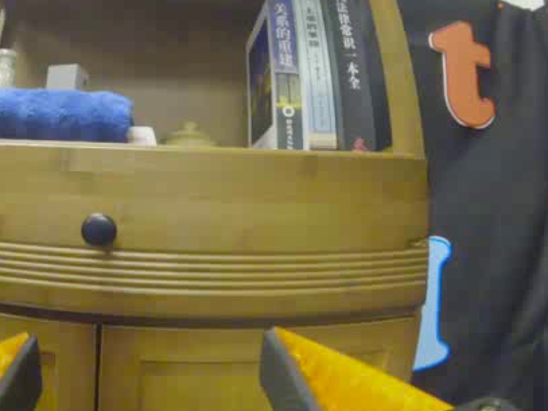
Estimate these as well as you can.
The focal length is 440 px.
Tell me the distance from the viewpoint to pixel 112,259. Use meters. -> 0.284 meters
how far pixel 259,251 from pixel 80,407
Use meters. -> 0.190 meters
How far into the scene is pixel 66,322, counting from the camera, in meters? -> 0.271 meters
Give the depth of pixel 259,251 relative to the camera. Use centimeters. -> 31.2 centimeters
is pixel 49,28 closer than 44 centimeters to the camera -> nope
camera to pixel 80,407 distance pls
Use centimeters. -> 26.9 centimeters
